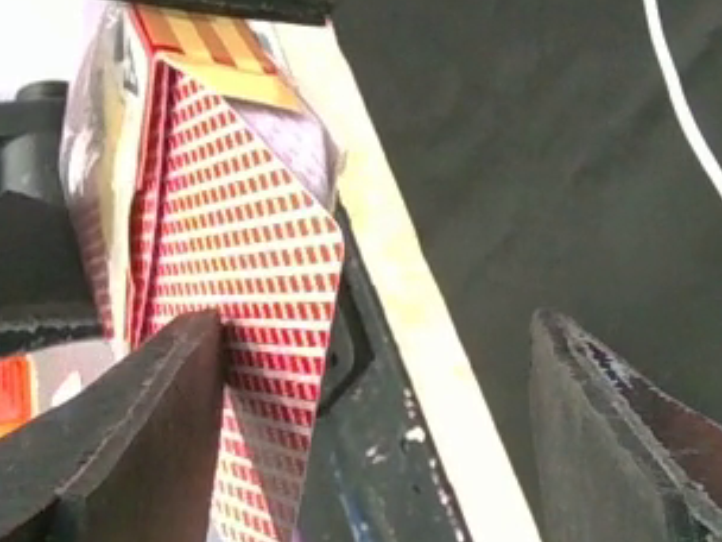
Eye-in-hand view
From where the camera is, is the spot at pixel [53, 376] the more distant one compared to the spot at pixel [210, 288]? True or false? True.
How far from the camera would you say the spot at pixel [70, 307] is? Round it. 21 centimeters.
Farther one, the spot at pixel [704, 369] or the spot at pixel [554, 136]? The spot at pixel [554, 136].
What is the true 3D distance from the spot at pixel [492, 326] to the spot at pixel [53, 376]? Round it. 50 centimeters.
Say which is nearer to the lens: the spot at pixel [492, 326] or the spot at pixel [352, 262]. The spot at pixel [492, 326].
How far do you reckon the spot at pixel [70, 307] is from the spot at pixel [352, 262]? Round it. 25 centimeters.
